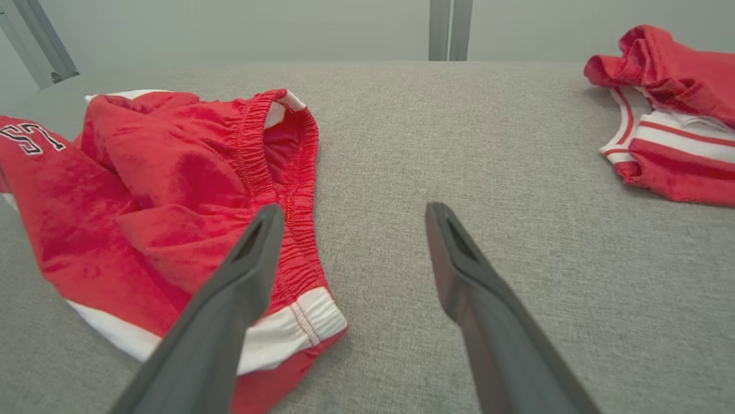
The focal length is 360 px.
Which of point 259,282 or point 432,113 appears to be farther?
point 432,113

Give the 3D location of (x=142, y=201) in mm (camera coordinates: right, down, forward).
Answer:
(-118, -3, 182)

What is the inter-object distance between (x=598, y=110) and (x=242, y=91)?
0.338 meters

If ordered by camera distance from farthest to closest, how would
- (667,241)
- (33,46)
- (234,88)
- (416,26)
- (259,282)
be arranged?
(33,46)
(416,26)
(234,88)
(667,241)
(259,282)

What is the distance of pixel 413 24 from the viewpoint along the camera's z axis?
669 mm

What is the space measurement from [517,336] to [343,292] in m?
0.134

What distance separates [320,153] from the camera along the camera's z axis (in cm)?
28.0

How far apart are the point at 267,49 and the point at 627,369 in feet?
2.624

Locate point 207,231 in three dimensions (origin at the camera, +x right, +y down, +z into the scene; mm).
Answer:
(-79, 12, 175)

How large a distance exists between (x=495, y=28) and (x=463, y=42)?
58mm

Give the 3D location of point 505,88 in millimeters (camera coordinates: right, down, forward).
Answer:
(131, -112, 345)

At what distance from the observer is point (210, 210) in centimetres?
19.2

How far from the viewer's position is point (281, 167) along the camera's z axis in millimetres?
257

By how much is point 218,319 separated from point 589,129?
30.0 cm

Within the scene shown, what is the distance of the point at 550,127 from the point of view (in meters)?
0.286

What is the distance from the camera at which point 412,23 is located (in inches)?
26.31

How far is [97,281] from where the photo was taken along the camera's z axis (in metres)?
0.175

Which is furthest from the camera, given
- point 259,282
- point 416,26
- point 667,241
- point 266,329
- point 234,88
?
point 416,26

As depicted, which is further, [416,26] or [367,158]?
[416,26]

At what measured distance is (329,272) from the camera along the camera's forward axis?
0.205 metres

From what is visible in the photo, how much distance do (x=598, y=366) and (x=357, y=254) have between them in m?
0.122

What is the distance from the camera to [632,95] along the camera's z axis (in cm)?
30.4

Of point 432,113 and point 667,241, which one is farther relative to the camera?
point 432,113
